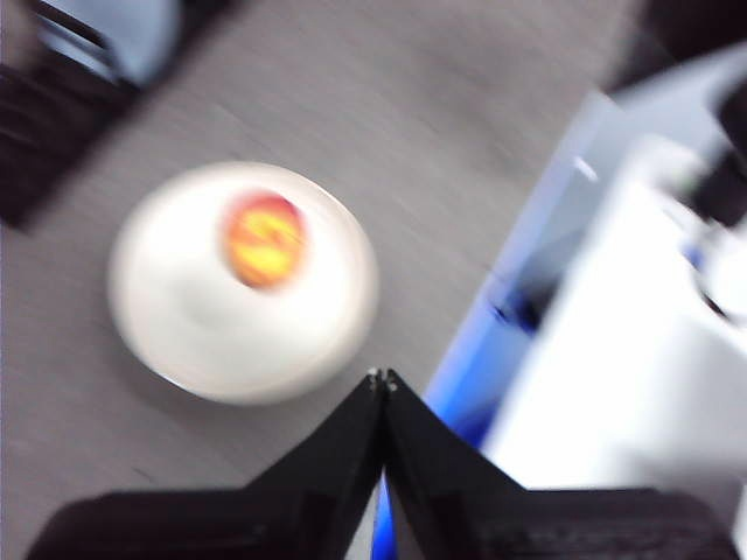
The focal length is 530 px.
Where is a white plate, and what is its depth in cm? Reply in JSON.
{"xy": [243, 282], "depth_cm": 45.4}
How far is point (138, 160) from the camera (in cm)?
50.6
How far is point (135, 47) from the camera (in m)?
0.493
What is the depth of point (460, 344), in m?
0.440
